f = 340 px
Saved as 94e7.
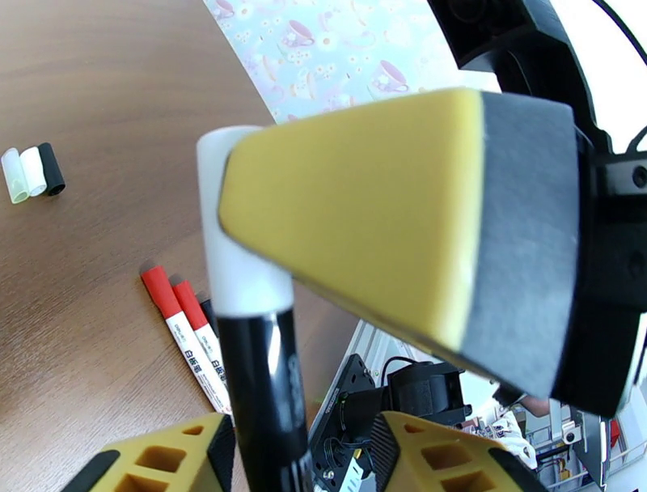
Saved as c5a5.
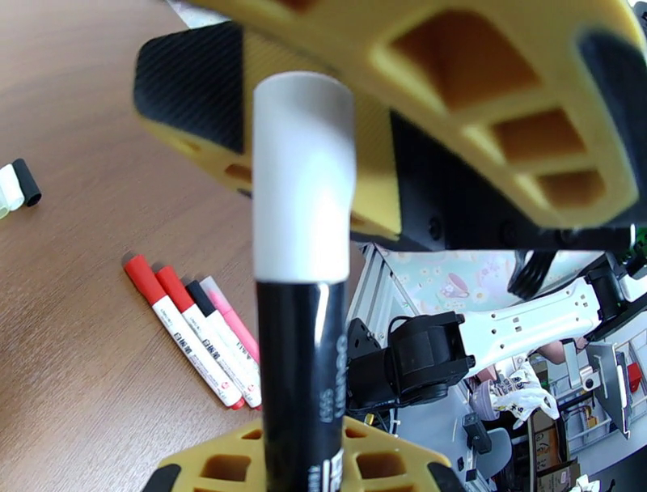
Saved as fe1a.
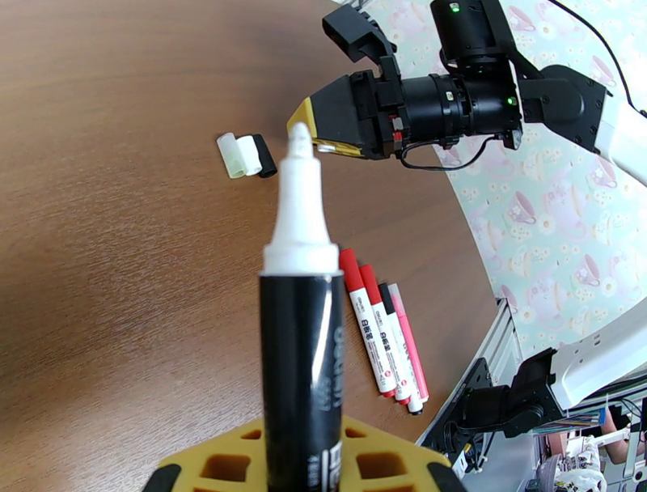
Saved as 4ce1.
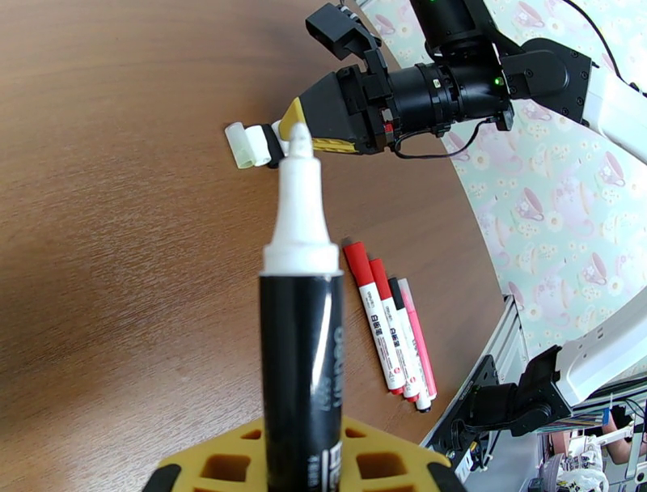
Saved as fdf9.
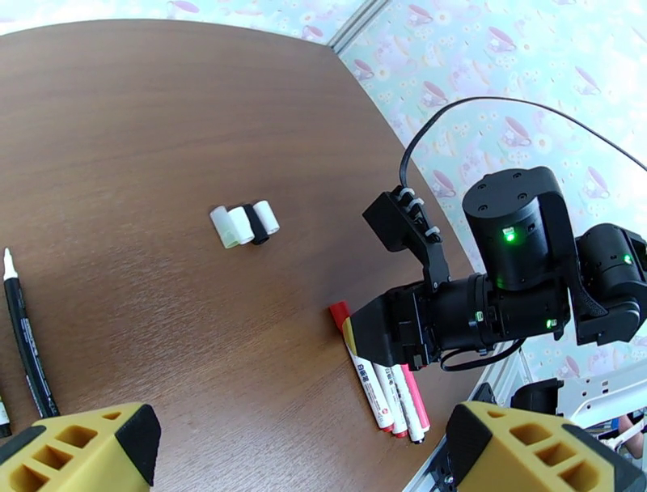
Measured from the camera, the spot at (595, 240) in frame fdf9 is 165 mm away.
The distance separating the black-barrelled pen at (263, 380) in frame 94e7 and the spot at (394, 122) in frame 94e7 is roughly 45 mm.
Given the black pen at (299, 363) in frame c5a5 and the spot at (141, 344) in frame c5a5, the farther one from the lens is the spot at (141, 344) in frame c5a5.
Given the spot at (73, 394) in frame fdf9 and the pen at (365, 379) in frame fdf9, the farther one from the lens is the pen at (365, 379) in frame fdf9.
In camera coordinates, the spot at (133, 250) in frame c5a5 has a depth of 249 mm.
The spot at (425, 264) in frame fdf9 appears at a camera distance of 262 mm.
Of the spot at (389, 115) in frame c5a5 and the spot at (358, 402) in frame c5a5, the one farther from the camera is the spot at (358, 402) in frame c5a5.
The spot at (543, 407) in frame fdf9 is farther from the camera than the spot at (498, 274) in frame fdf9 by 95 mm.
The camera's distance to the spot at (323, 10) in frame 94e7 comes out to 496 mm.
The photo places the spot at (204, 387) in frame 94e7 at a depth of 235 mm.
